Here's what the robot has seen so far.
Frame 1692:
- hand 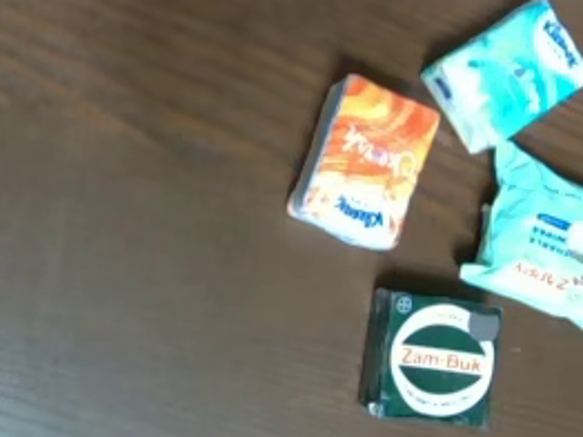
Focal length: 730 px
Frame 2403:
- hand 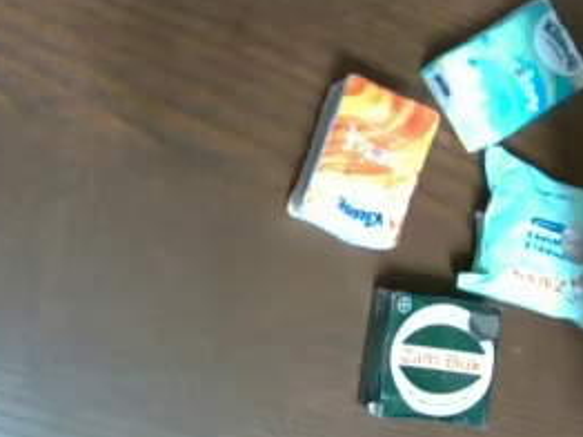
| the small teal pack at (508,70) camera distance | 368 mm |
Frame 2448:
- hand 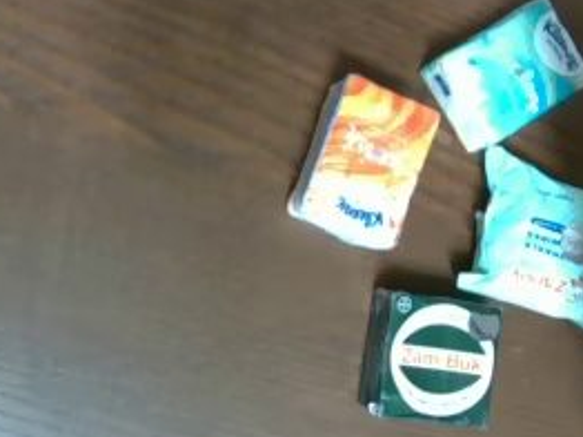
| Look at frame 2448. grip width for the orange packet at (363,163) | 58 mm |
